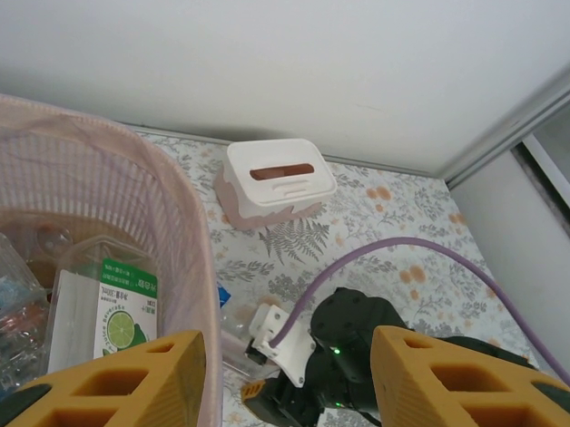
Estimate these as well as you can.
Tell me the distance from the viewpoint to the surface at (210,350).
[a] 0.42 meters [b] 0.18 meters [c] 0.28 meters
b
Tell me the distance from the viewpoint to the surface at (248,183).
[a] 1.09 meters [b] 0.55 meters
b
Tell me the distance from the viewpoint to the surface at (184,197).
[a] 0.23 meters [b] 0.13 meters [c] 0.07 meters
a
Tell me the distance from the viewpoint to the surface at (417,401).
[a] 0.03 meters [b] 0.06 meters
b
